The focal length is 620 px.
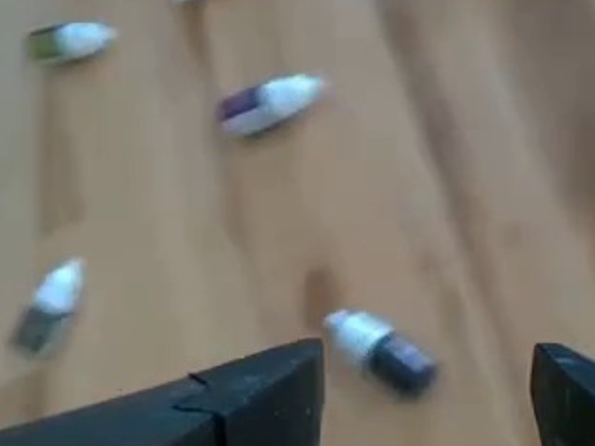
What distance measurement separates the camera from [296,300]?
0.273m

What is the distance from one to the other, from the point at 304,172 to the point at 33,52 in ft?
0.606

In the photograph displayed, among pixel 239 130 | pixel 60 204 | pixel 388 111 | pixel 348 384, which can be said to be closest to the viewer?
pixel 348 384

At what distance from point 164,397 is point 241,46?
0.276 meters

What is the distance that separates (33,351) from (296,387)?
27.6cm

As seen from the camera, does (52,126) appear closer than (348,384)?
No

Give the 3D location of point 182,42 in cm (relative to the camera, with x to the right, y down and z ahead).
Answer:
(-6.0, -9.5, 34.4)

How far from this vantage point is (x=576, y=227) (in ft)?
0.743

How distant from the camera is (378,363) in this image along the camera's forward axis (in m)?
0.233

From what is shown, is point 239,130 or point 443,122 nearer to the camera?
point 443,122

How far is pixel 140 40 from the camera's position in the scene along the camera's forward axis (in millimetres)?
358

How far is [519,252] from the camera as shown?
234 mm

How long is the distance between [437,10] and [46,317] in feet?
0.784

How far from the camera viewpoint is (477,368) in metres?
0.229

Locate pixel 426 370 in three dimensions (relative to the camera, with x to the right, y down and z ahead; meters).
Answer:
(0.049, 0.056, 0.228)

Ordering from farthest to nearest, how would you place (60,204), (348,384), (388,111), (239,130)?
(60,204) → (239,130) → (388,111) → (348,384)

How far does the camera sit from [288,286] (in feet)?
0.905

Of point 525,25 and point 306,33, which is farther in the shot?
point 306,33

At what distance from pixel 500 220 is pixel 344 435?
10.8 centimetres

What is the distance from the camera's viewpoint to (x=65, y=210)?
0.348m

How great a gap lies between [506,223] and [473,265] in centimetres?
2.1

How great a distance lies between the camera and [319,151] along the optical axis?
288 mm

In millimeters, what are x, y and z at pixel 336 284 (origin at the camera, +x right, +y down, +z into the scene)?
(18, 27, 266)
